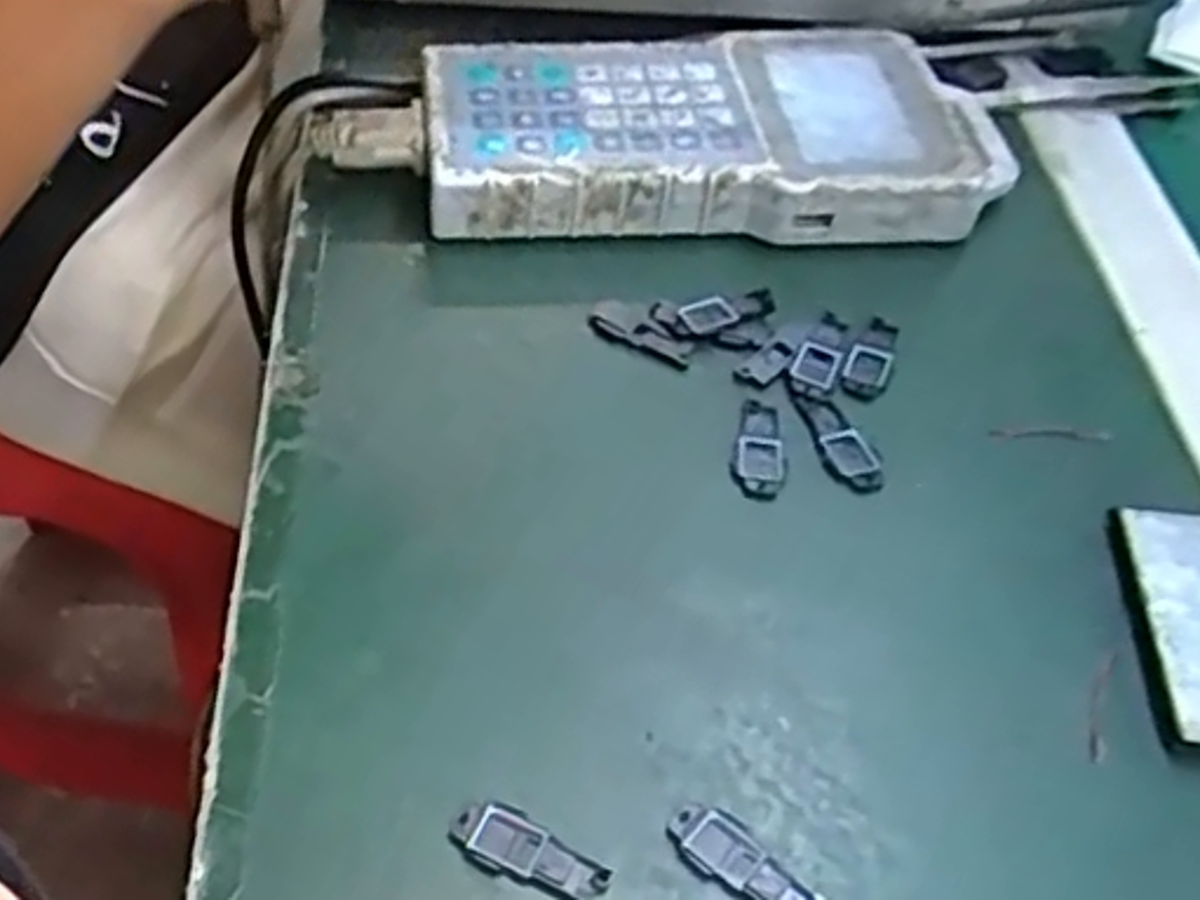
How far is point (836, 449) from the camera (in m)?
0.42
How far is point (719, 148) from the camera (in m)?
0.50
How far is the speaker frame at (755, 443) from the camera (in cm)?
42.4
